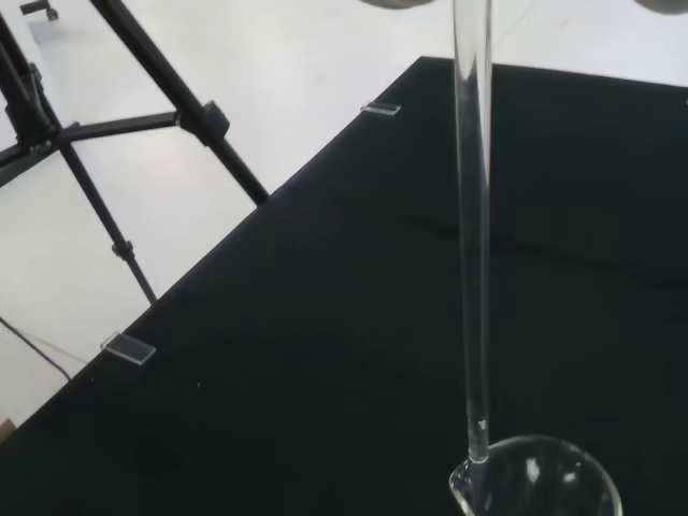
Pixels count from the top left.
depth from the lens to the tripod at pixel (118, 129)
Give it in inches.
Approximately 25.9 in.
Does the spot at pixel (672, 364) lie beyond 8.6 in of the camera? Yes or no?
Yes.
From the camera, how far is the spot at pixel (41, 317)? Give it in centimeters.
Approximately 165.9 cm.
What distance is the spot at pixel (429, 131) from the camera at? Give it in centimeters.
Approximately 73.1 cm.
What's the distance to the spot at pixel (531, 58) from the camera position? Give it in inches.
Approximately 100.1 in.
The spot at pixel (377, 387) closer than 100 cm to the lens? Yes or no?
Yes.
